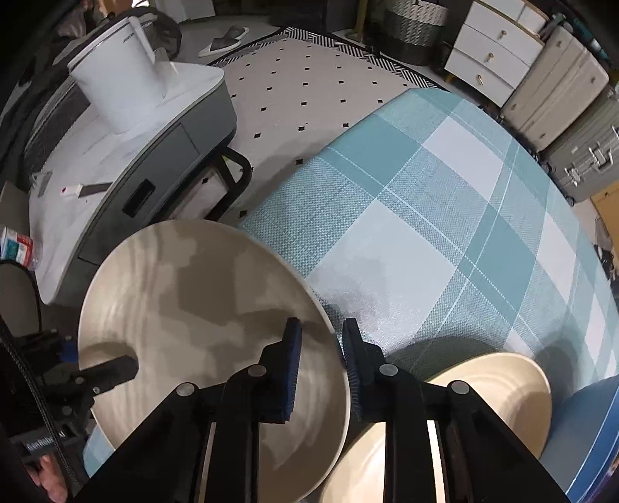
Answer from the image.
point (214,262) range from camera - 0.13 m
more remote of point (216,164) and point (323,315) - Point (216,164)
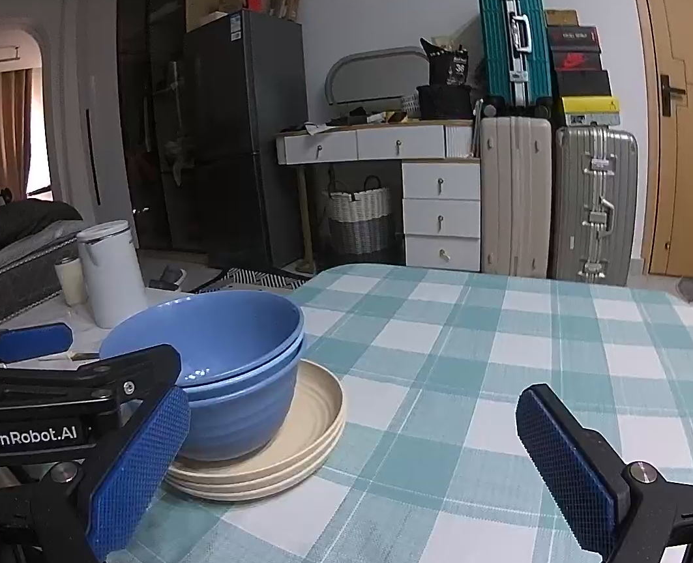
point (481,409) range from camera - 0.36 m
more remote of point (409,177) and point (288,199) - Point (288,199)
